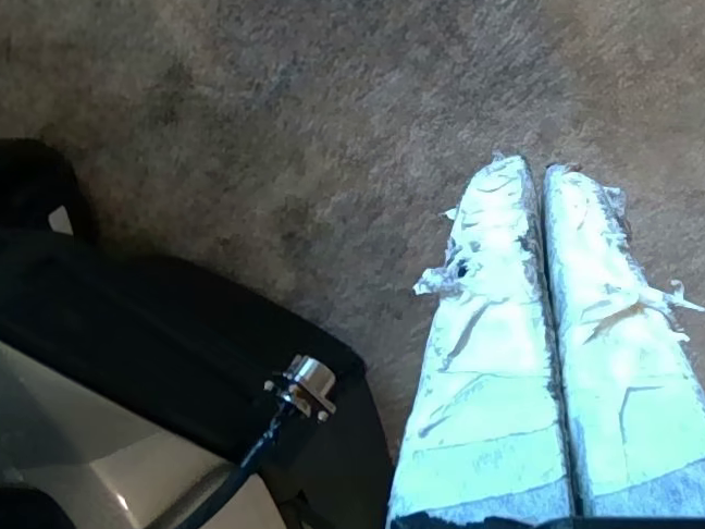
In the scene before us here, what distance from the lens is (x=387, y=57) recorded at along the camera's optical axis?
0.468 m

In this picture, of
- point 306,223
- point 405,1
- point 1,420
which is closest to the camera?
point 1,420

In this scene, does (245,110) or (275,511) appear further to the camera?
(245,110)

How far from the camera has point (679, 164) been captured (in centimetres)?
46.2

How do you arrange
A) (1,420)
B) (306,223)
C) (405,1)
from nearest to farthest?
1. (1,420)
2. (405,1)
3. (306,223)

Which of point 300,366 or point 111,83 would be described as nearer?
point 300,366

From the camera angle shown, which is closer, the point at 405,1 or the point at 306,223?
the point at 405,1

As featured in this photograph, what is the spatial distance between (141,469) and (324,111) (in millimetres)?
261

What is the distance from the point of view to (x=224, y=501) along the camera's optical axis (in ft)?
1.118

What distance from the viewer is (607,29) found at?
0.431m

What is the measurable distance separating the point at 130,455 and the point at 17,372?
5.9 centimetres

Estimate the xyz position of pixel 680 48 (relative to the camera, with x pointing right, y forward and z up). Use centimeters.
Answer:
(21.6, 42.7, 14.3)

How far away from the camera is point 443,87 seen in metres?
0.470

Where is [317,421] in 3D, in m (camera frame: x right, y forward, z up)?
(-0.016, 0.382, -0.082)

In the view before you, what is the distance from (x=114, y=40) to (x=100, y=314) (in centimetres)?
23.4

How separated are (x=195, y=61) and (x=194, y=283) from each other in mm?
156

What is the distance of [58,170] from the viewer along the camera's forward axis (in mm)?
523

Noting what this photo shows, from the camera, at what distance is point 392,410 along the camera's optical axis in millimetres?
604

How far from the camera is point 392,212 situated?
52.0cm

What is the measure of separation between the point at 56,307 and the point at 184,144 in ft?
0.717

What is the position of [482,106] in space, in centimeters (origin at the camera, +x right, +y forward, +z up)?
(9.0, 47.1, 10.9)

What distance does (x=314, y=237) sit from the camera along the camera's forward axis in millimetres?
541

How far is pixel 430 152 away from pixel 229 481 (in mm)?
258
